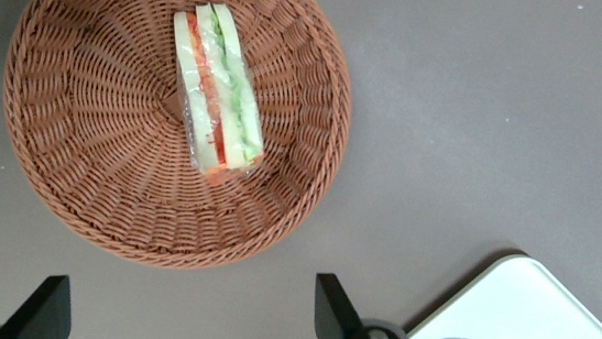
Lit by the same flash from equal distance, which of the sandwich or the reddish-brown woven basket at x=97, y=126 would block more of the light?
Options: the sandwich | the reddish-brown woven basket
the reddish-brown woven basket
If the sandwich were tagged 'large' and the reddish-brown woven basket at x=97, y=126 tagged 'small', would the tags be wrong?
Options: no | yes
yes
